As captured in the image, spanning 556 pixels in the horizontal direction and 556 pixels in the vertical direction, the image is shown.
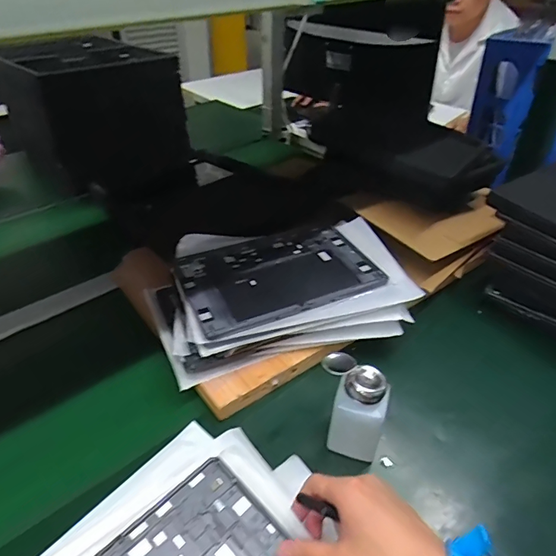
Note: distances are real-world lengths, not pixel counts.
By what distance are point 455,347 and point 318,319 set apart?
0.908 ft

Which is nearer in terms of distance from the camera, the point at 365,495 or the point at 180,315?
the point at 365,495

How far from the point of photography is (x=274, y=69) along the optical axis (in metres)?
1.18

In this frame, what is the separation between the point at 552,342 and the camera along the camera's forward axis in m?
0.64

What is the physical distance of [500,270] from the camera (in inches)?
25.52

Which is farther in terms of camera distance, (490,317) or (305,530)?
(490,317)

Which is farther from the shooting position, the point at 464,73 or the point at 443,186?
the point at 464,73

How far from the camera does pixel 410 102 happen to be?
108.0cm

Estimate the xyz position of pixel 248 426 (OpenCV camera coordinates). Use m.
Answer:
(-0.035, 0.173, 0.522)

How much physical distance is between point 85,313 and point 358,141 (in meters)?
0.90

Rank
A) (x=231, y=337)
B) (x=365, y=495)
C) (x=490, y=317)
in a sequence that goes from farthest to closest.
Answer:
(x=490, y=317), (x=231, y=337), (x=365, y=495)

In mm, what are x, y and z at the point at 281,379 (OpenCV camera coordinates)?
(4, 124, 550)

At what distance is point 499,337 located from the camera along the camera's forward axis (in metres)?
0.67

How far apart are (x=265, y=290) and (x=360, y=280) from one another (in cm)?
12.7

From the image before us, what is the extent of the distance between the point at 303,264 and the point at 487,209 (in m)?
0.28

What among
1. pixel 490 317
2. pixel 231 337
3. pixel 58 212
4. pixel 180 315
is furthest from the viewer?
pixel 58 212

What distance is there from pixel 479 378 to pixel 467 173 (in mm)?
350

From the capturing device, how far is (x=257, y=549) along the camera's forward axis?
1.250 ft

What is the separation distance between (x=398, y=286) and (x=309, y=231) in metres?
0.18

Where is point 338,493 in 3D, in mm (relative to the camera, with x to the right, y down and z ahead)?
(49, 177, 367)

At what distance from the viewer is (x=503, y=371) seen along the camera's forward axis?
0.69 meters

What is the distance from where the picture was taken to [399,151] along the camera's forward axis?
121.3cm

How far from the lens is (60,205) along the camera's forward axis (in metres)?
0.95
